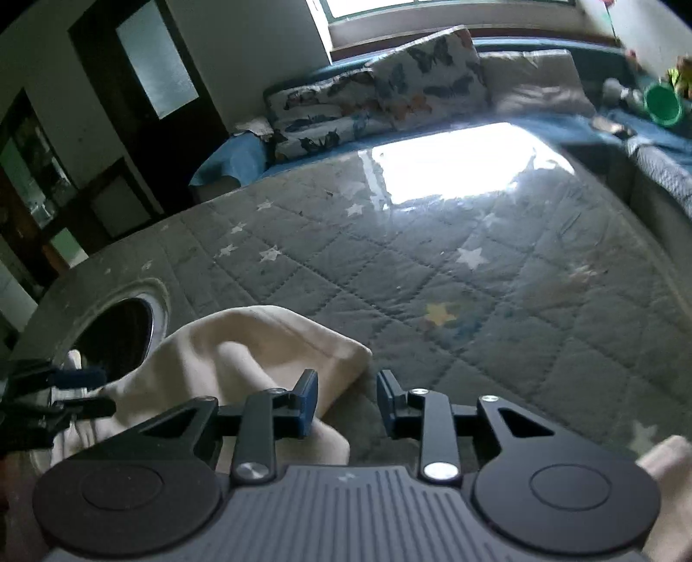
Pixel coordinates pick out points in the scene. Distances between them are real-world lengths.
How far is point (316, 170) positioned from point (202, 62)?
1.833 meters

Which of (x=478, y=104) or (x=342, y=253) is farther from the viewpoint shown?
(x=478, y=104)

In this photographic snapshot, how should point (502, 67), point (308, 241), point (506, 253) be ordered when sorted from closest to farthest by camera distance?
point (506, 253) < point (308, 241) < point (502, 67)

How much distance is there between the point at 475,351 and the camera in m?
0.177

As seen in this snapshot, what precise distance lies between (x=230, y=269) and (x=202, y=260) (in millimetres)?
66

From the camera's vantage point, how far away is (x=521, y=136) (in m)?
0.346

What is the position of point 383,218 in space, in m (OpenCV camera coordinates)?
(0.036, -0.076, 0.296)

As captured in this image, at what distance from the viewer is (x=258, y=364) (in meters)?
0.176

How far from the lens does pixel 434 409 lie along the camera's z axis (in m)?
0.083

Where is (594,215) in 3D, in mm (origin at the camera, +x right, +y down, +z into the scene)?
(221, -75, 216)

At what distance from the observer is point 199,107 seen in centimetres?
181.4

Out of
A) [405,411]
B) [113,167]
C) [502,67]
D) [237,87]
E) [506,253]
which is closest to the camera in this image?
[405,411]

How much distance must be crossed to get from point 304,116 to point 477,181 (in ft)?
4.794

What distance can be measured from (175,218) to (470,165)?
1.573 ft

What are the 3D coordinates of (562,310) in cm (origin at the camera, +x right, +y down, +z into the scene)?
(14.0, 0.7, 17.3)

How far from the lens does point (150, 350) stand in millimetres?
278

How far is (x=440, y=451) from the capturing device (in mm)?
64

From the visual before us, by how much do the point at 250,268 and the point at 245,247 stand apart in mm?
44

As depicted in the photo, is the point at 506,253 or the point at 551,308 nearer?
the point at 551,308

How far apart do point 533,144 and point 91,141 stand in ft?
9.519

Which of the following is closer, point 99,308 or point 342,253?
point 342,253

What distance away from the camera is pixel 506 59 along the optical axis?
1145mm

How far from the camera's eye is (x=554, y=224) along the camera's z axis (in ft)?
0.736
